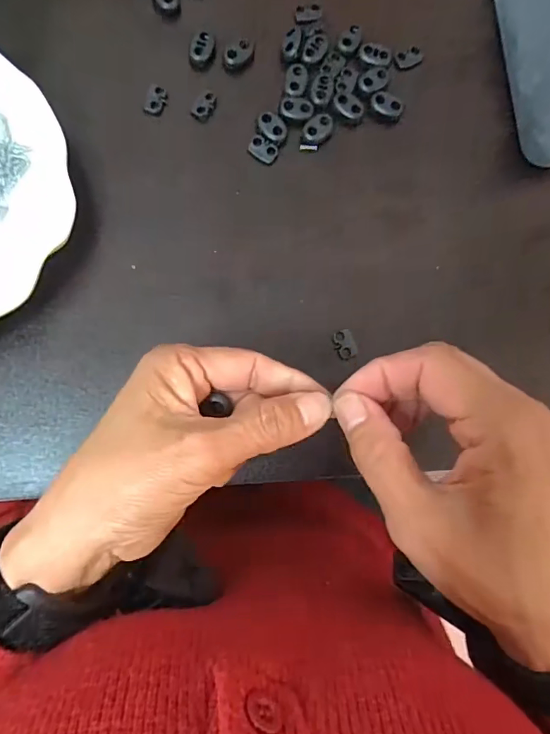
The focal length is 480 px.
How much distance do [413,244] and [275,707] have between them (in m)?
0.249

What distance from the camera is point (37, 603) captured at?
7.16 inches

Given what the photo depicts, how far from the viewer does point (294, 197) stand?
293 mm

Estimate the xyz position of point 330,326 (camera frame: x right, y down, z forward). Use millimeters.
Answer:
(33, -24, 285)

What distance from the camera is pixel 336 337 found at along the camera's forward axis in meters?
0.284

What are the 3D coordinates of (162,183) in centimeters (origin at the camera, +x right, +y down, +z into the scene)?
(-6.8, -11.1, 29.1)

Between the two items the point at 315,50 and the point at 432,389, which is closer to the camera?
the point at 432,389

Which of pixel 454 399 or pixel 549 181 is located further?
pixel 549 181

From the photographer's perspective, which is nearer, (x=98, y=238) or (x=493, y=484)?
(x=493, y=484)

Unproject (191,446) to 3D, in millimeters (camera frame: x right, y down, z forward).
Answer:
(-31, 30, 179)

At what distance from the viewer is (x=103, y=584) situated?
0.206 metres

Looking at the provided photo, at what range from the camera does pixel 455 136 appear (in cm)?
30.6

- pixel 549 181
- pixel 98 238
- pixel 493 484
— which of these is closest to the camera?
pixel 493 484

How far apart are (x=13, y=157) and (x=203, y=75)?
124 millimetres

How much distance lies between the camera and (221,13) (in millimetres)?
304

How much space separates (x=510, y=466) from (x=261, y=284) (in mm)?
175

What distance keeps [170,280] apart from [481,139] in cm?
22.0

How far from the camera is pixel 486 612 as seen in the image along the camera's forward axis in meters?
0.175

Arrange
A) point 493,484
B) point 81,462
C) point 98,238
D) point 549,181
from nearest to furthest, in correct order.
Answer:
point 493,484 → point 81,462 → point 98,238 → point 549,181

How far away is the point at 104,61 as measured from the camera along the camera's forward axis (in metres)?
0.309

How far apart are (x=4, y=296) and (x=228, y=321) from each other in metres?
0.121

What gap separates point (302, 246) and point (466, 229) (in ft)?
0.353

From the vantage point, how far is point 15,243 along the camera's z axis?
266 mm
